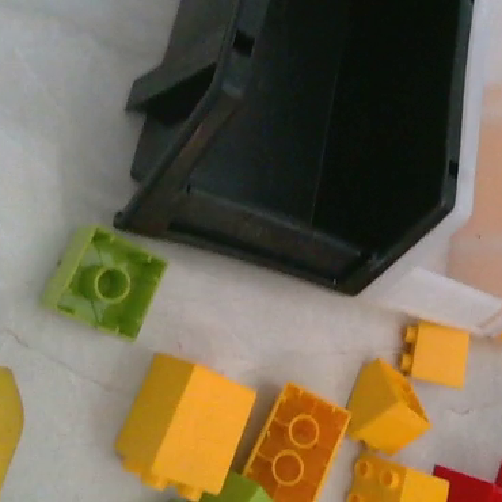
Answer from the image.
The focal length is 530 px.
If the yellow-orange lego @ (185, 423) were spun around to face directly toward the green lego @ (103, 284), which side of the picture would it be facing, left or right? Left
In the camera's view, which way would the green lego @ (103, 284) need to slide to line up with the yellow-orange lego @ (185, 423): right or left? Right
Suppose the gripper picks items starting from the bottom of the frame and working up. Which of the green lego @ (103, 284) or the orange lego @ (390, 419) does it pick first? The orange lego
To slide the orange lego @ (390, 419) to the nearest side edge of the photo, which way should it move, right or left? Right
